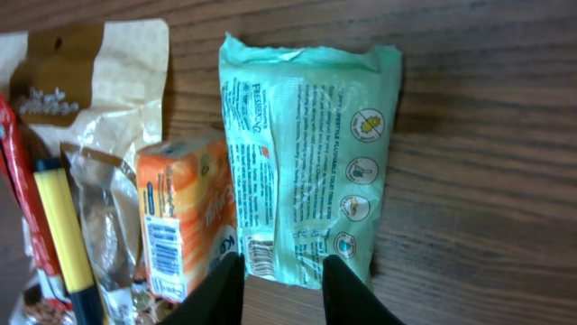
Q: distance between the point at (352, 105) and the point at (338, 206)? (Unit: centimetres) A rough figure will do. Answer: 4 centimetres
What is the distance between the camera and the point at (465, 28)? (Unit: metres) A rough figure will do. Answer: Somewhere near 0.11 metres.
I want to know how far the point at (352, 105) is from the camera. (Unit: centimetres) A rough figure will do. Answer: It's roughly 11 centimetres from the lens.
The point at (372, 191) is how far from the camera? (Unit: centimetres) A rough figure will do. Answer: Roughly 12 centimetres.
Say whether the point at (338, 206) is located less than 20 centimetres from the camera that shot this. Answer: Yes
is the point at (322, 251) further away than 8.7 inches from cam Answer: No
